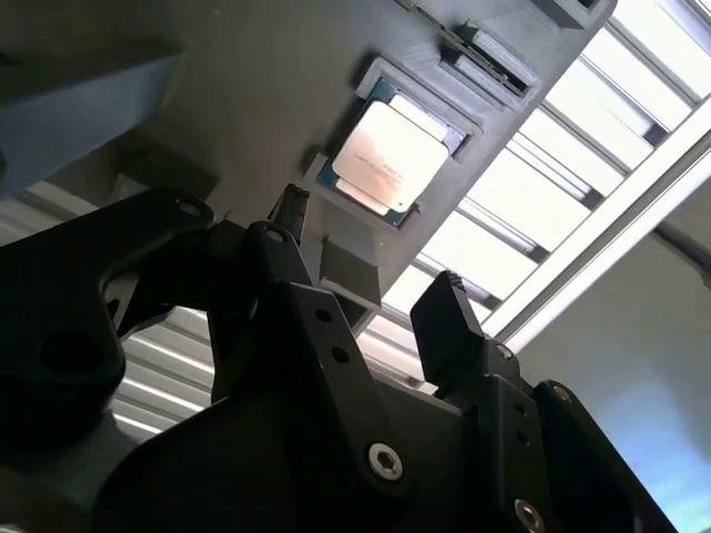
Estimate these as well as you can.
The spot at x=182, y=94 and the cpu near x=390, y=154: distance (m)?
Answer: 0.096
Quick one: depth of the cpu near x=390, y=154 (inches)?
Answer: 7.7
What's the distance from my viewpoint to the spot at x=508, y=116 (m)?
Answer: 0.201
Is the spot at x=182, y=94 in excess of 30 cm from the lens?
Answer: No
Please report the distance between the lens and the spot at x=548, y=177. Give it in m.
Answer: 0.225
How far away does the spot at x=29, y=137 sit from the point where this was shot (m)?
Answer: 0.096
